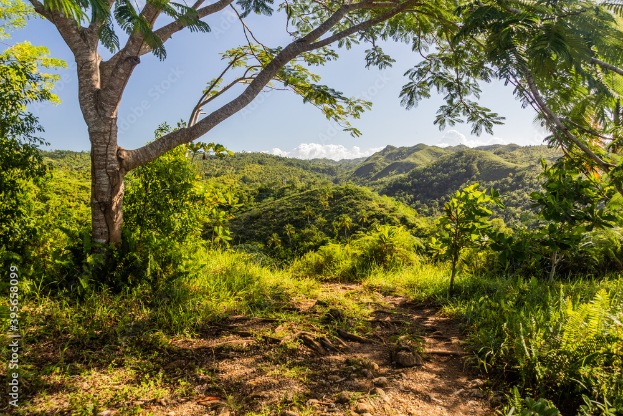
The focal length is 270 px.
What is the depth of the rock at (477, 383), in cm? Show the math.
Opposite edges: (468, 385), (484, 382)
Real size ~ 11.2 cm
Size in the image = sqrt((484 - 468)**2 + (385 - 382)**2) = 16 px
Depth = focal length * real size / size in the image = 270 * 11.2 / 16 = 189.0 cm
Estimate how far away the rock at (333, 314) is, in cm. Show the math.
Opposite edges: (324, 315), (346, 318)
Real size ~ 24.1 cm
Size in the image = sqrt((346 - 324)**2 + (318 - 315)**2) = 22 px
Depth = focal length * real size / size in the image = 270 * 24.1 / 22 = 295.8 cm
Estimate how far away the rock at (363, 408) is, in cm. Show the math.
Opposite edges: (353, 410), (374, 411)
Real size ~ 12.4 cm
Size in the image = sqrt((374 - 353)**2 + (411 - 410)**2) = 21 px
Depth = focal length * real size / size in the image = 270 * 12.4 / 21 = 159.4 cm
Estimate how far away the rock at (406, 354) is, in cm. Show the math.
Opposite edges: (392, 358), (421, 358)
Real size ~ 23.3 cm
Size in the image = 421 - 392 = 29 px
Depth = focal length * real size / size in the image = 270 * 23.3 / 29 = 216.9 cm
